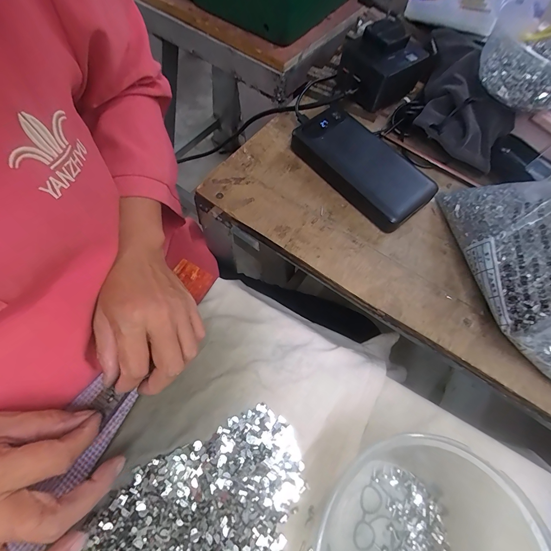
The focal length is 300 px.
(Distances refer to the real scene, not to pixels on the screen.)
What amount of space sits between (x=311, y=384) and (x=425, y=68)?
425 mm

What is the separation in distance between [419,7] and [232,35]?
0.963 feet

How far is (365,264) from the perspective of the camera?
0.971 feet

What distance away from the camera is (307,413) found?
0.259 m

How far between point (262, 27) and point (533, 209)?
1.554ft

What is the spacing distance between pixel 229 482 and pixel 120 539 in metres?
0.079

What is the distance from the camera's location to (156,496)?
0.222 m

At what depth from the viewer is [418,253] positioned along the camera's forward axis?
1.005 ft

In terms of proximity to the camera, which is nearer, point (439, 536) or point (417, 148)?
point (439, 536)

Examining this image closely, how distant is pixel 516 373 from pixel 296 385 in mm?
187

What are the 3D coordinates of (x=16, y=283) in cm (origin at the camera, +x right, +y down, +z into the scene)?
(-15.6, 0.5, 18.3)

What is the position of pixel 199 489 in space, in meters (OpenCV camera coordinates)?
(-0.057, 0.160, 0.227)

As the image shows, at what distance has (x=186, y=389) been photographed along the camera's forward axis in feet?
0.857

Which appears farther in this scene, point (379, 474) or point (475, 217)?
point (475, 217)

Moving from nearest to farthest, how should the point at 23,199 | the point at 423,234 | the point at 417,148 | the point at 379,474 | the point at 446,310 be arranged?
the point at 23,199 → the point at 379,474 → the point at 446,310 → the point at 423,234 → the point at 417,148

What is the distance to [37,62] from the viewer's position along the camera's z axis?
16.0 centimetres

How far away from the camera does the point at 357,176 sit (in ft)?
1.041

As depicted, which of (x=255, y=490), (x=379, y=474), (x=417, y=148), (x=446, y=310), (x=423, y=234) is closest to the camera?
(x=255, y=490)

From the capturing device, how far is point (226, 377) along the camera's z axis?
266 mm

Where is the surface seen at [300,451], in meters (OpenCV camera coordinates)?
(0.020, 0.143, 0.246)

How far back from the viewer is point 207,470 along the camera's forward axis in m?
0.234

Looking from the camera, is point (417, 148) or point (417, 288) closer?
point (417, 288)

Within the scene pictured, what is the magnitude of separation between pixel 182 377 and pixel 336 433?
0.461 ft
